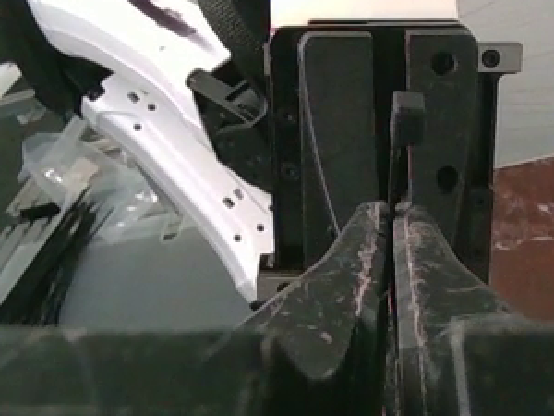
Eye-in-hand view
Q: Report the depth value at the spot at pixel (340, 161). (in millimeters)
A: 206
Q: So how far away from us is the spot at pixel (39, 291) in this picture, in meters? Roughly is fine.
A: 0.92
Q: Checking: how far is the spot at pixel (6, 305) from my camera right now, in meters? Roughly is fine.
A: 0.92
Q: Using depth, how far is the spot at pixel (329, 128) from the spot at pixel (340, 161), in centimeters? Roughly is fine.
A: 1
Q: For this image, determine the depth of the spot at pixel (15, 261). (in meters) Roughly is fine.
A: 1.00
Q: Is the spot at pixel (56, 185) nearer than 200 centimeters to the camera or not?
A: yep
